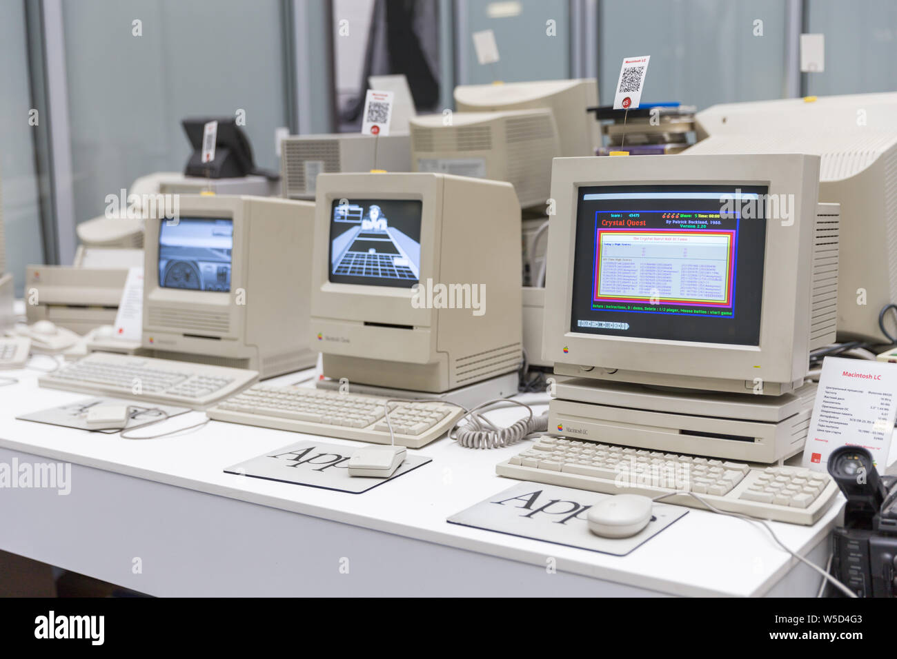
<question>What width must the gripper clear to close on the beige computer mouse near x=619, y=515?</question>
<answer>About 0.05 metres.</answer>
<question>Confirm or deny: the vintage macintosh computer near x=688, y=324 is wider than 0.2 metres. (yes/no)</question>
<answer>Yes.</answer>
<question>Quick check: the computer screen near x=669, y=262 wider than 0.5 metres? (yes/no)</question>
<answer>No.</answer>
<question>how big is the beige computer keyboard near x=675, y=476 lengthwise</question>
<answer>About 0.42 metres.</answer>
